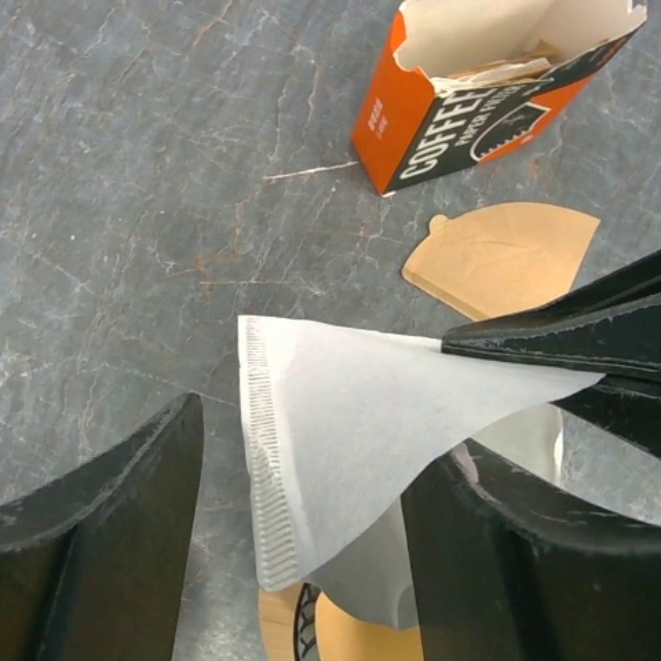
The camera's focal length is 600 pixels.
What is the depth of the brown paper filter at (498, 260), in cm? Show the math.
Physical size: about 14.2 cm
Edge pixels: (404, 277), (589, 244)
Size in pixels = sqrt((589 - 404)^2 + (277 - 244)^2) = 188 px
Distance from the camera = focal length * physical size / size in pixels = 600 * 14.2 / 188 = 45.3 cm
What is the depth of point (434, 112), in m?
0.323
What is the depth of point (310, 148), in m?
0.433
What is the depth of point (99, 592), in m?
0.074
